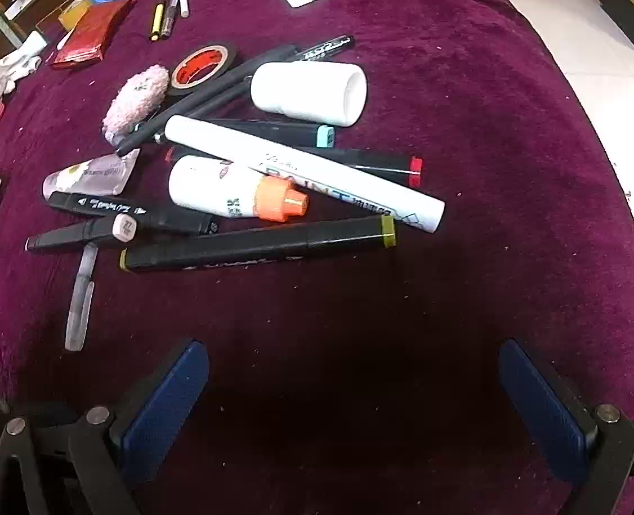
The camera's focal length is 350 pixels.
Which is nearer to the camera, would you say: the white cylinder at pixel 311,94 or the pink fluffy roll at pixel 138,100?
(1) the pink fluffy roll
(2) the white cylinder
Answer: (2)
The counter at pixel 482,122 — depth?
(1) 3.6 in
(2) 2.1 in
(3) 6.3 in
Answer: (3)
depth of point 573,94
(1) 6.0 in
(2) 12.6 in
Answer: (1)
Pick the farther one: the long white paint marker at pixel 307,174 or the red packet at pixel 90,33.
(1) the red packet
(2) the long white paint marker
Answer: (1)
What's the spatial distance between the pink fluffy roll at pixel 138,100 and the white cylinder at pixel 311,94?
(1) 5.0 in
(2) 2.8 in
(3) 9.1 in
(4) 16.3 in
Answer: (1)
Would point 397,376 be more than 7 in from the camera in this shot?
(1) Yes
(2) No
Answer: (2)
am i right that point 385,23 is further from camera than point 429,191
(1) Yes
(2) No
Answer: (1)
